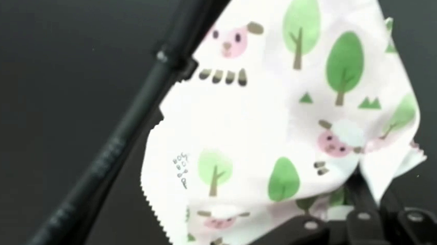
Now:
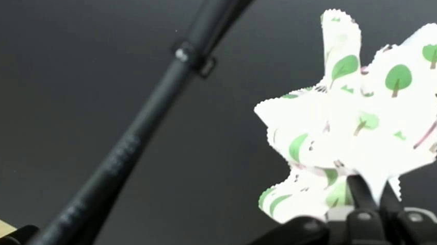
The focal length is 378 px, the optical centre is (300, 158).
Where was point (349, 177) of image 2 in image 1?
moved
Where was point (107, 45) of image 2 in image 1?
[15, 76]
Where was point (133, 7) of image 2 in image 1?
[38, 30]
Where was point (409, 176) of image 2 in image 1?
hidden
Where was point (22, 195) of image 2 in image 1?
out of view
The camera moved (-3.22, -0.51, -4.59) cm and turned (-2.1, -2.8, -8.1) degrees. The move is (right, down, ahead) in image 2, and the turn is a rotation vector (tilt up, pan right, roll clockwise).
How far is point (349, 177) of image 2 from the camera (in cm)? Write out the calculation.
Same point in image 1: it moved, so can't triangulate
Depth by eye ≈ 16.6 cm
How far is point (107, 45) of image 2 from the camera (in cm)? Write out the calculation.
Same point in image 1: (15, 76)
Lens distortion: small
Without the rotation = (15, 76) rotated by (2.1, 2.8, 8.1) degrees = (55, 27)
Disparity in x = 55 − 107 = -52 px
Pixels from centre = 55 − 300 = -245 px
Depth = (focal length × move right − pixels from centre × move ahead) / disparity = (378 × (-3.22) − (-245) × (-4.59)) / (-52) = (-1217.16 − 1124.55) / (-52) = -2341.71 / (-52) = 45.0 cm
